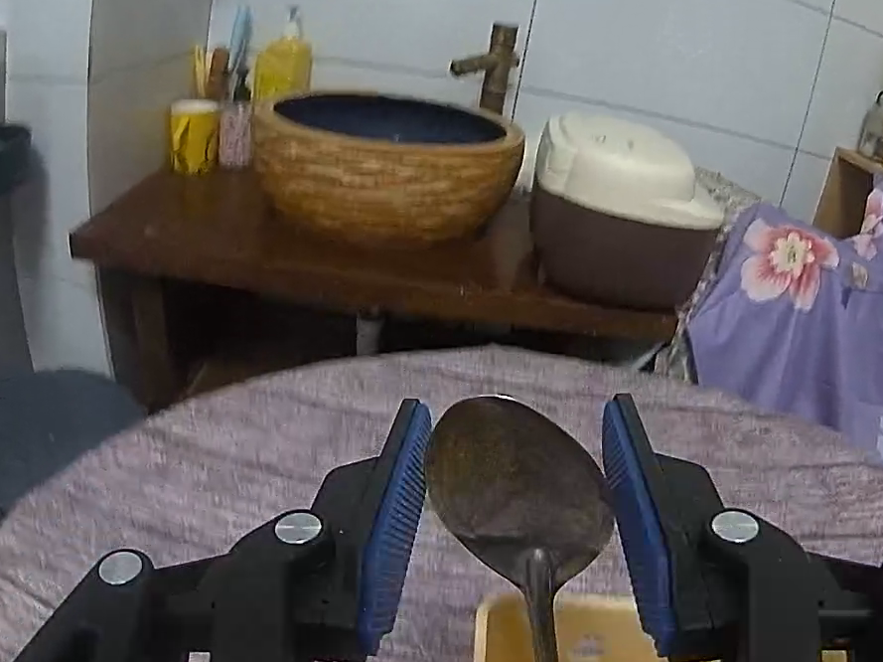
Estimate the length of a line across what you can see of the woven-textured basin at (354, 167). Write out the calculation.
True size ≈ 32.8 cm
Edge pixels: (254, 154), (511, 186)
Apparent size = √((511 - 254)² + (186 - 154)²) = 259 px
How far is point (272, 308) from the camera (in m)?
1.029
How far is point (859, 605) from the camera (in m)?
0.063
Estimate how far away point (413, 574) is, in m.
0.326
